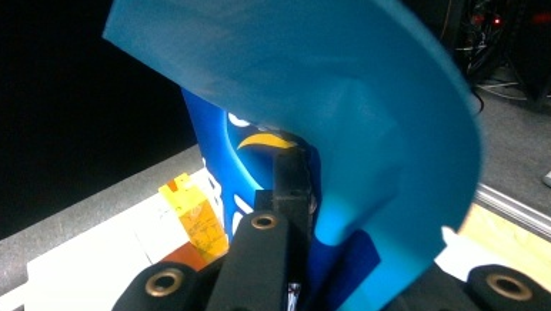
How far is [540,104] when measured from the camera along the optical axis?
154.8 cm

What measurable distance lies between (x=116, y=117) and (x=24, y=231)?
0.751m

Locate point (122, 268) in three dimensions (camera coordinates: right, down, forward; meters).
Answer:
(-0.219, 0.163, 0.436)

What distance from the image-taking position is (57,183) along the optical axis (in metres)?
1.210

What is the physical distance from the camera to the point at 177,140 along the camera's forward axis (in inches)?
57.13

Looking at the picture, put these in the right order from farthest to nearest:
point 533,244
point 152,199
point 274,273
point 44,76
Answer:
point 44,76 > point 152,199 > point 533,244 > point 274,273

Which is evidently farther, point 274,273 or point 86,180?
point 86,180

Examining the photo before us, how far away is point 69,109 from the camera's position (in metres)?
1.109

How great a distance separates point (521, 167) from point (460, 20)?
65.8 centimetres

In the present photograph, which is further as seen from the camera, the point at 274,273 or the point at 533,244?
the point at 533,244

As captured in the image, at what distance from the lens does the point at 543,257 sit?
382 millimetres

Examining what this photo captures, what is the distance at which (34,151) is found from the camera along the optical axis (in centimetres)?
110.5

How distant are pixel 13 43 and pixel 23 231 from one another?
0.918 meters

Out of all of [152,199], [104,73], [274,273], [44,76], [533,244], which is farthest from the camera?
[104,73]

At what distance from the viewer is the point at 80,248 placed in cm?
47.6

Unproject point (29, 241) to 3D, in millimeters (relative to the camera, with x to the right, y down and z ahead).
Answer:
(-1107, 389, 1362)

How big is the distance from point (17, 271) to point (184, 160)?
821 mm

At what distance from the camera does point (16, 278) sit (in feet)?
4.050

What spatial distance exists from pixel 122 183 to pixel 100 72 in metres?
0.600

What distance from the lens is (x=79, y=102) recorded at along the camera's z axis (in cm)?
111.7

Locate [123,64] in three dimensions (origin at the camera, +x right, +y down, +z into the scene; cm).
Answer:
(-56.9, -33.9, 115.3)

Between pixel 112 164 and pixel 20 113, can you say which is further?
pixel 112 164

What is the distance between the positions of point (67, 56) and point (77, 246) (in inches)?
32.62
